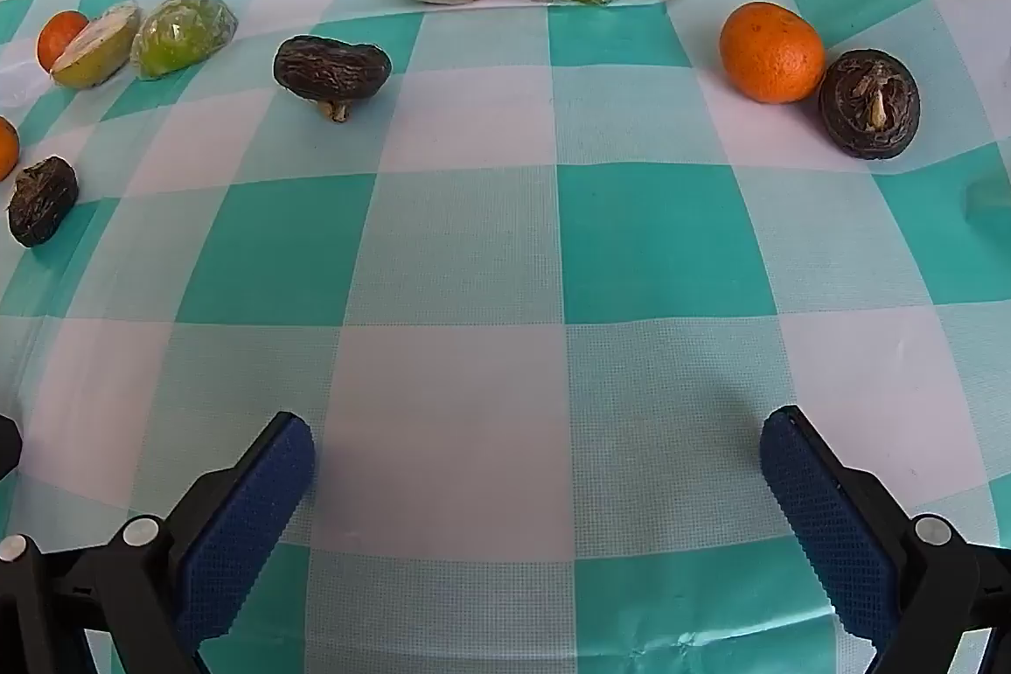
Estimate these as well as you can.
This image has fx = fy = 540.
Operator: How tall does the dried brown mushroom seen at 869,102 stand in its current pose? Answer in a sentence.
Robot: I'd say 3.1 centimeters.
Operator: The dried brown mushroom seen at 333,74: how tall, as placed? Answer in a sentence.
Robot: It stands 2.8 centimeters high.
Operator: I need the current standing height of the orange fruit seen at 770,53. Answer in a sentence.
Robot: It's 3.1 centimeters tall.
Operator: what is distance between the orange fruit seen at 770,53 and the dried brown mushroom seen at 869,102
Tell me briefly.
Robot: Straight line: 4.0 centimeters.
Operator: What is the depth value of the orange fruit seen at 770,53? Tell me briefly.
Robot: Approximately 16.9 centimeters.
